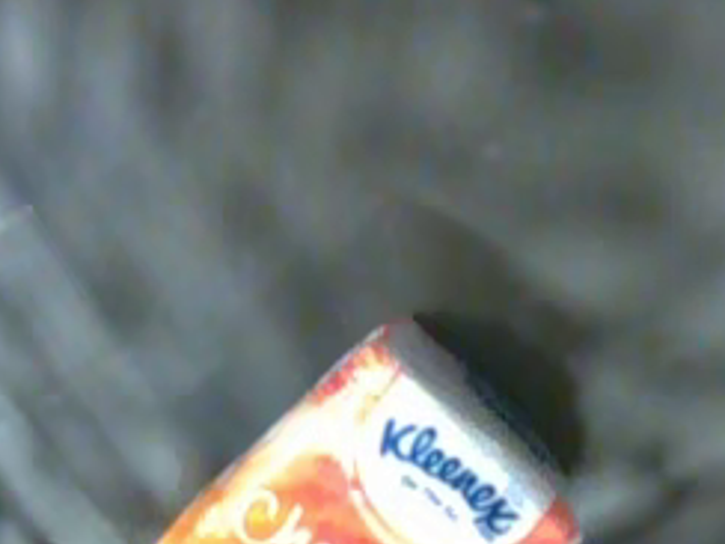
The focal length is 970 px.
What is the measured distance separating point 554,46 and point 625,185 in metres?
0.028

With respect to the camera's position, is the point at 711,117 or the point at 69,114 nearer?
the point at 711,117

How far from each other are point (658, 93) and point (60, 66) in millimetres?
111

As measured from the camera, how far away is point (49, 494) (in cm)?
21.7

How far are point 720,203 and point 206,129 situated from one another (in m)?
0.096

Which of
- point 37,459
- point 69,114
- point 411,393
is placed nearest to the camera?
point 411,393

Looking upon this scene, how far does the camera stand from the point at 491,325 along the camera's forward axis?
0.187 m

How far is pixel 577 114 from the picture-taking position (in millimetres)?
174

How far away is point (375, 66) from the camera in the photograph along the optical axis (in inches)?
7.03

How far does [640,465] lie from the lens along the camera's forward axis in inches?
7.45

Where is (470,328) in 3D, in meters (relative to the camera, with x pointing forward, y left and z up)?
(0.188, -0.021, -0.011)

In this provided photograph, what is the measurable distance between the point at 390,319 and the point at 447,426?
0.099 ft

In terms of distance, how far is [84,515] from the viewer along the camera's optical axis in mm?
217

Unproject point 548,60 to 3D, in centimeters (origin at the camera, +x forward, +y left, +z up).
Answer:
(17.3, -3.3, 3.7)

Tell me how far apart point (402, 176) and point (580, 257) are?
37mm

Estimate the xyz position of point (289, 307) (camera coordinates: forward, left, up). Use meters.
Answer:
(0.194, 0.014, -0.007)

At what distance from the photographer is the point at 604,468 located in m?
0.191

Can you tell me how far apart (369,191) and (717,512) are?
9.4 cm

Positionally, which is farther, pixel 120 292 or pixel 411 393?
pixel 120 292

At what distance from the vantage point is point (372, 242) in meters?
0.187

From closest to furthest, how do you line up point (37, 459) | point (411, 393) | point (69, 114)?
1. point (411, 393)
2. point (69, 114)
3. point (37, 459)

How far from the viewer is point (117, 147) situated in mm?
192

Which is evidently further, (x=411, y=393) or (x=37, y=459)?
(x=37, y=459)
